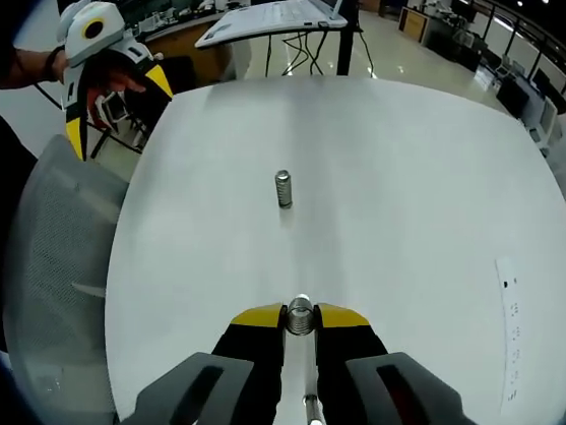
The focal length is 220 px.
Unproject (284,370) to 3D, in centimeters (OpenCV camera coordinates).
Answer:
(-0.2, 15.5, 17.0)

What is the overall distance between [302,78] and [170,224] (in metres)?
0.385

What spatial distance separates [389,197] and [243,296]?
0.212 m

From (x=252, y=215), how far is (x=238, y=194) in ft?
0.118

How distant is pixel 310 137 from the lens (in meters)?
0.308

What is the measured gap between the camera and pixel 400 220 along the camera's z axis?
0.237 m

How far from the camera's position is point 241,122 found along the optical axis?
13.23 inches

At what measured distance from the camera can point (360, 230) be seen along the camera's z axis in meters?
0.235

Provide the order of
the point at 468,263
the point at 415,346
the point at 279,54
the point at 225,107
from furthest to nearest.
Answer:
the point at 279,54, the point at 225,107, the point at 468,263, the point at 415,346

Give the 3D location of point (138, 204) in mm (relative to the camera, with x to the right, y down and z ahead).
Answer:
(-219, -11, 273)

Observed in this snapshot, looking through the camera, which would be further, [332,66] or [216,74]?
[332,66]

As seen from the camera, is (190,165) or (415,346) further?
(190,165)

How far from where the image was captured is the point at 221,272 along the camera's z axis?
0.222 metres

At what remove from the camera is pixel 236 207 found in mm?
258

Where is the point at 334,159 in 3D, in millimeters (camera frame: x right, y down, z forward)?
(71, -74, 286)

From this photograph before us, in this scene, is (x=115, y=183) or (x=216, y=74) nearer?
(x=115, y=183)

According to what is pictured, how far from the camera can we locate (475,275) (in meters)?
0.190

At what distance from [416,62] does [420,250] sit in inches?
136.82

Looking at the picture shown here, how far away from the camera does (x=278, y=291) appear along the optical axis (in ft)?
0.688

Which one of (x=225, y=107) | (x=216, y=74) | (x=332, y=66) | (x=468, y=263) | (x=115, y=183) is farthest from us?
(x=332, y=66)

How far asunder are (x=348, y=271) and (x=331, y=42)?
3.407m

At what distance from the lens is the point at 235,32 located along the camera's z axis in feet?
0.866

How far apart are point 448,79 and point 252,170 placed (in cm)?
348.2
